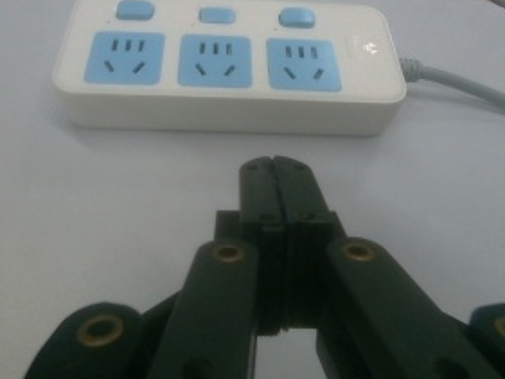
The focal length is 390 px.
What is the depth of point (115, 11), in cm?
20.1
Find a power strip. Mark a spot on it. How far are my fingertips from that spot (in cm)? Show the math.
Where the fingertips would meet: at (267, 186), depth ≈ 11.2 cm
Power strip: at (229, 65), depth ≈ 18.6 cm
Ahead = object depth − fingertip depth = 18.6 − 11.2 = 7.4 cm
Right of the fingertips ≈ -1.2 cm
Down from the fingertips ≈ -5.3 cm
Total distance = √(ahead² + right² + down²) = √(7.4² + (-1.2)² + (-5.3)²) = 9.2 cm
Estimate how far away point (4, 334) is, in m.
0.149
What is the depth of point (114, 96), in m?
0.175
